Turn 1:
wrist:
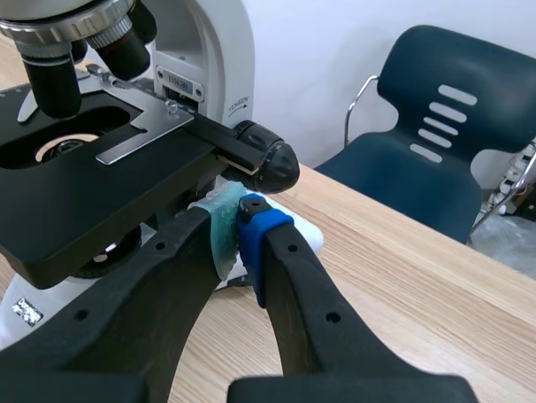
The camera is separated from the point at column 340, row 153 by 1108 millimeters.
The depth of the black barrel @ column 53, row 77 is 168 millimeters.
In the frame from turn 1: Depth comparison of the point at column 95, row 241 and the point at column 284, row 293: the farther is the point at column 95, row 241.
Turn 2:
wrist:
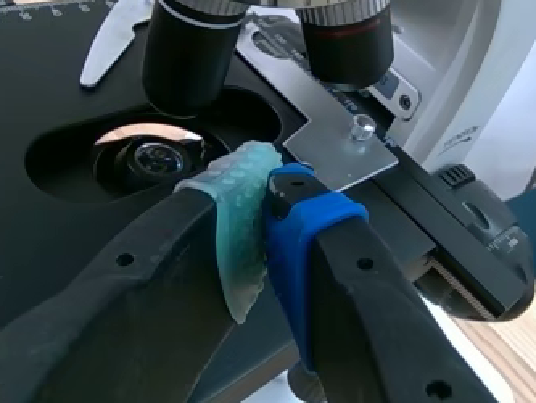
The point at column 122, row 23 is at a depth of 209 millimeters.
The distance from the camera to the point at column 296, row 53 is 231 millimeters.
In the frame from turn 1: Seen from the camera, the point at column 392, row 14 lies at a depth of 1019 millimeters.
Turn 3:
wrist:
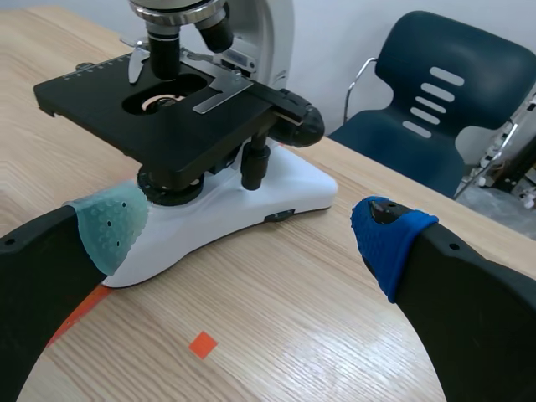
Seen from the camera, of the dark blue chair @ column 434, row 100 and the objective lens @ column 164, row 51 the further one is the dark blue chair.
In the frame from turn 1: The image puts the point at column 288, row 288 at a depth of 80 millimeters.
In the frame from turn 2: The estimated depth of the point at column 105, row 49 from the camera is 197 millimeters.
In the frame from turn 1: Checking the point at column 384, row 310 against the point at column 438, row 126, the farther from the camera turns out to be the point at column 438, row 126.
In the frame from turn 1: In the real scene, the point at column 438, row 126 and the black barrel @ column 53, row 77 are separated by 1102 millimeters, point to point.
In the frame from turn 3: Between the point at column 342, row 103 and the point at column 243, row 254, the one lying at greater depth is the point at column 342, row 103.
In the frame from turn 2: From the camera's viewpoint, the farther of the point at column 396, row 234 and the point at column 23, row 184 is the point at column 396, row 234.
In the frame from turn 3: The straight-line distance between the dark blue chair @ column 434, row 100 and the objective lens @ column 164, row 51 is 1095 millimeters.
